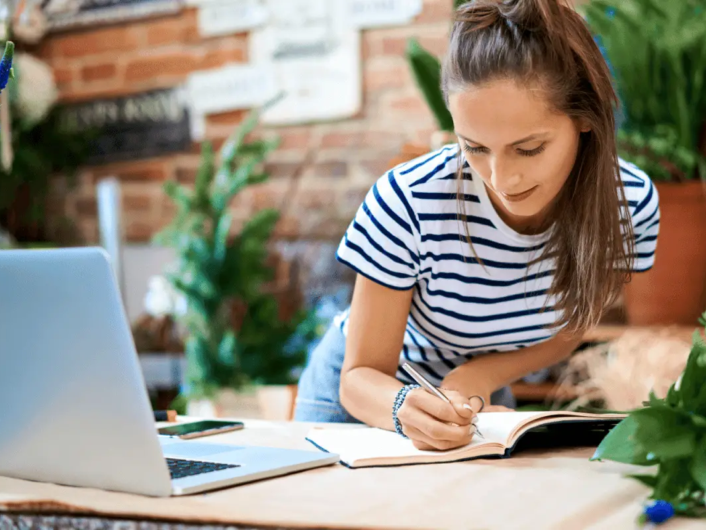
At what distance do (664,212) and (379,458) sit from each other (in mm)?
1203

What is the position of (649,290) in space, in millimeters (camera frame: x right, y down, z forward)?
(634, 55, 1791)

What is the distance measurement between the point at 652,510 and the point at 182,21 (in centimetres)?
249

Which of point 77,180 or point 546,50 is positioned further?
point 77,180

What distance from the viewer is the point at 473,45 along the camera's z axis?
0.96 metres

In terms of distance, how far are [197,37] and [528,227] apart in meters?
1.89

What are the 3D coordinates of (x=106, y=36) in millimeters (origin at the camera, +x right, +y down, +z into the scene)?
(-843, -781, 2852)

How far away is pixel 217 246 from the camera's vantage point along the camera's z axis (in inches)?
93.4

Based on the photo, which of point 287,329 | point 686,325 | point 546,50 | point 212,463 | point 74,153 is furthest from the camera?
point 74,153

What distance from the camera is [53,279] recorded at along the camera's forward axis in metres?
0.66

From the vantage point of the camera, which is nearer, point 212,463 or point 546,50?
point 212,463

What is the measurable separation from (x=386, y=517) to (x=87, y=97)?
256cm

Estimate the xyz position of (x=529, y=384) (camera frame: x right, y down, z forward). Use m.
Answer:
(0.41, 0.28, 1.94)

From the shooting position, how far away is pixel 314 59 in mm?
2572

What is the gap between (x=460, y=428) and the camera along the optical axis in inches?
32.5

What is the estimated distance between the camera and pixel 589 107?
98 centimetres

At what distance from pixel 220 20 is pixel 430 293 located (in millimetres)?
1835

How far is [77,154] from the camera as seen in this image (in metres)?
2.84

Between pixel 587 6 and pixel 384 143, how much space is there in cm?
83

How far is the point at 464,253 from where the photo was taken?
3.66 feet

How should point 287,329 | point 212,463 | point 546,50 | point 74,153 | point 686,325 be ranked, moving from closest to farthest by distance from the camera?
point 212,463 → point 546,50 → point 686,325 → point 287,329 → point 74,153

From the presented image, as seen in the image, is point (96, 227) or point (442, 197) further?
point (96, 227)

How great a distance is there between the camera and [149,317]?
8.87ft
